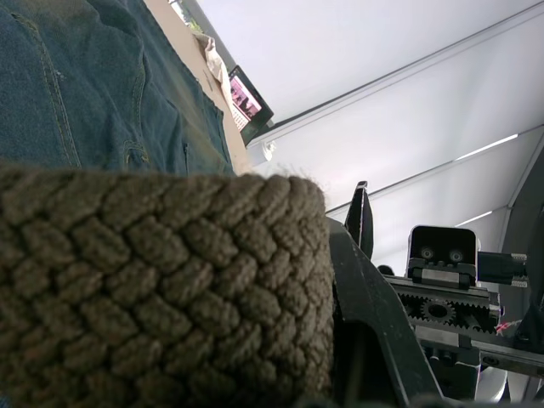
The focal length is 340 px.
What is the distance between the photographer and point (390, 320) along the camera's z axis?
0.206ft

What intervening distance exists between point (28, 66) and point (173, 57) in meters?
0.345

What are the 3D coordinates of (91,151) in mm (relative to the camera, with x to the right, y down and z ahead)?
(-119, -33, 221)

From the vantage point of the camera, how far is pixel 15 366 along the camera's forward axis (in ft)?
0.158

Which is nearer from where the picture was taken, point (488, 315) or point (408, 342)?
point (408, 342)

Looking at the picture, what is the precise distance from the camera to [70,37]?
0.801 ft

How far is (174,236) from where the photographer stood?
5.1cm

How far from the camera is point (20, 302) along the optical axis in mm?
48

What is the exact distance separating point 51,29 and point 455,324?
306 millimetres

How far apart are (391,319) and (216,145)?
518mm

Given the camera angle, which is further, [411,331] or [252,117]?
[252,117]

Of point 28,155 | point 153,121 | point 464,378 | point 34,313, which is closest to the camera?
point 34,313

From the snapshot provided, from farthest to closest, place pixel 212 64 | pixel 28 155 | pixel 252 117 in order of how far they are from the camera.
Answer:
1. pixel 252 117
2. pixel 212 64
3. pixel 28 155

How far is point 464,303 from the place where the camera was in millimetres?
159

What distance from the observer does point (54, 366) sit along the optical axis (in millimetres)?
49

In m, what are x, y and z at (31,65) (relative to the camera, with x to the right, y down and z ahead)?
(-0.144, -0.082, 0.200)

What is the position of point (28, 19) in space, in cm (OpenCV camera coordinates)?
(-15.6, -11.7, 21.4)

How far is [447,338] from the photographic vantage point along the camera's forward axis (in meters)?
0.145

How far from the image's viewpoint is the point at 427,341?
14.3cm

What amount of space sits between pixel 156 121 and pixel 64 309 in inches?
12.71

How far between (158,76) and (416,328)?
1.326ft

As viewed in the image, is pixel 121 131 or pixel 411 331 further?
pixel 121 131
